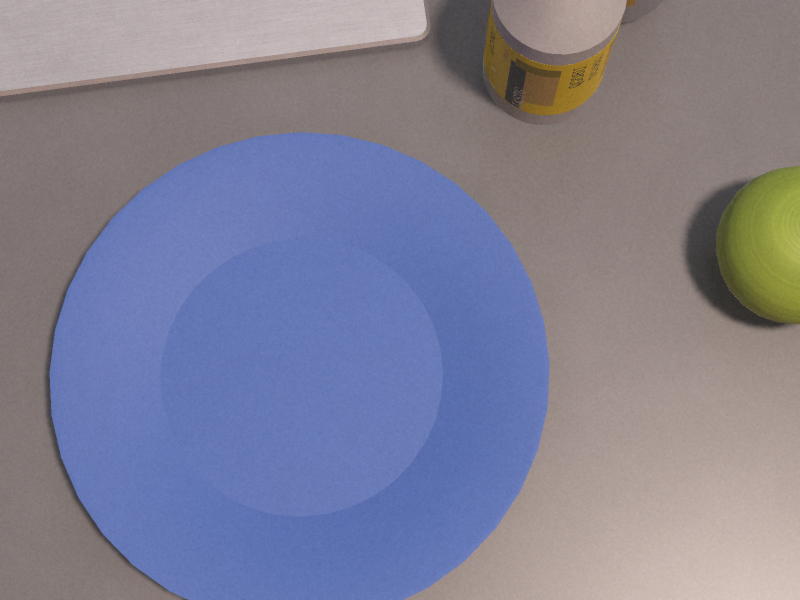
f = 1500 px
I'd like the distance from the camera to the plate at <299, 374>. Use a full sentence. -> The picture puts the plate at <299, 374> at a depth of 75.4 cm.
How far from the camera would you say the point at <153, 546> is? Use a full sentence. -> Seen from the camera, the point at <153, 546> lies at a depth of 72.3 cm.
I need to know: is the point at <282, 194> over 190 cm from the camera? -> No.
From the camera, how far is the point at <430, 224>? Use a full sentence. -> Relative to the camera, the point at <430, 224> sits at a depth of 76.3 cm.
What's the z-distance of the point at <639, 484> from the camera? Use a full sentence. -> Looking through the camera, the point at <639, 484> is about 74.4 cm away.
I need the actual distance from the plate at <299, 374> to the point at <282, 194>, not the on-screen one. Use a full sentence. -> The vector from the plate at <299, 374> to the point at <282, 194> has a length of 9.3 cm.
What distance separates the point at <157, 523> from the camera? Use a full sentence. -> The estimated depth of the point at <157, 523> from the camera is 72.8 cm.
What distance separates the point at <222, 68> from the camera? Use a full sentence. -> The point at <222, 68> sits 78.9 cm from the camera.
